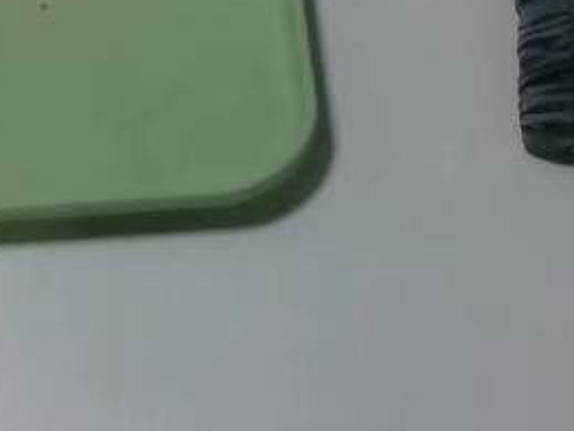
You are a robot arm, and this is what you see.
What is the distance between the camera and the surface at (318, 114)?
about 14.5 in
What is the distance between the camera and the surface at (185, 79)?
about 14.6 in
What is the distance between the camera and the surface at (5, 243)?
about 13.6 in
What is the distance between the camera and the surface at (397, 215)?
about 13.9 in
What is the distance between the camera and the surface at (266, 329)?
about 13.2 in
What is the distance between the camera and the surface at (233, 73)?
about 14.7 in
